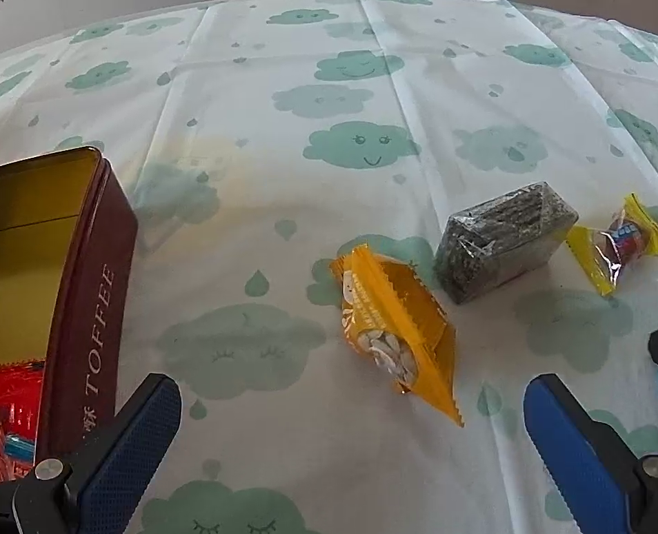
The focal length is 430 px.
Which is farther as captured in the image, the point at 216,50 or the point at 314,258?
the point at 216,50

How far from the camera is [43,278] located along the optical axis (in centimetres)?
19.8

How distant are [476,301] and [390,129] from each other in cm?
12.7

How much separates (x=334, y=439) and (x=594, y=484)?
105 mm

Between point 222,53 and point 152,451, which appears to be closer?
point 152,451

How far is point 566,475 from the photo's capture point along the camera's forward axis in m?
0.077

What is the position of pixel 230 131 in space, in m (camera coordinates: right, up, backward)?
(-0.064, 0.087, -0.260)

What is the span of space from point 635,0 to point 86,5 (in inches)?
64.48

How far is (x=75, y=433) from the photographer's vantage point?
0.123m

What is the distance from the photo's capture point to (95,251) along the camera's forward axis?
16.3 cm

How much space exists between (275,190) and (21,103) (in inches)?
12.00

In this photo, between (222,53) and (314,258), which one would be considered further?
(222,53)

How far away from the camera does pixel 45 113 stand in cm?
29.3

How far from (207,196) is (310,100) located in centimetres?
10.5

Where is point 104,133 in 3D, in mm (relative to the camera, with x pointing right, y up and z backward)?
(-165, 96, -268)

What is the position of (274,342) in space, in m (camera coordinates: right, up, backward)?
(-0.023, -0.032, -0.178)

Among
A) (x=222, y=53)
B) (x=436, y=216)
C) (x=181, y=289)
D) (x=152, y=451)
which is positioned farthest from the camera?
(x=222, y=53)

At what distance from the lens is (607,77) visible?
314 mm

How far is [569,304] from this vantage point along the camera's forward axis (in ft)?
0.601

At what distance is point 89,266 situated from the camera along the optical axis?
15.5cm

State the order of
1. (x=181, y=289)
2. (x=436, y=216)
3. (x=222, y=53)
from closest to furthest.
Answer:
(x=181, y=289), (x=436, y=216), (x=222, y=53)

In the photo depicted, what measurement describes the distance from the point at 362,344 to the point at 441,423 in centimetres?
4.7

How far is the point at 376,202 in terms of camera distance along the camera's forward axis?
221 mm
